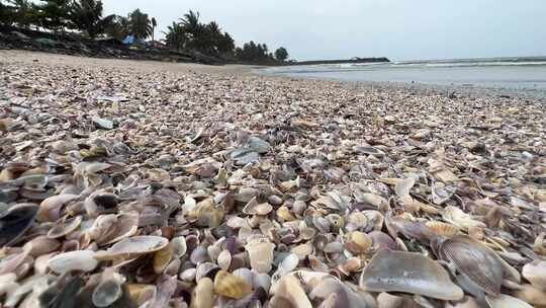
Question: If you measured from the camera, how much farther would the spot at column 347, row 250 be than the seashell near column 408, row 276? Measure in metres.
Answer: 0.033 meters

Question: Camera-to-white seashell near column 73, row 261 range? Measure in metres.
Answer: 0.194 meters

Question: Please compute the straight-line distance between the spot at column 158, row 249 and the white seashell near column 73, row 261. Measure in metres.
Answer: 0.045 meters

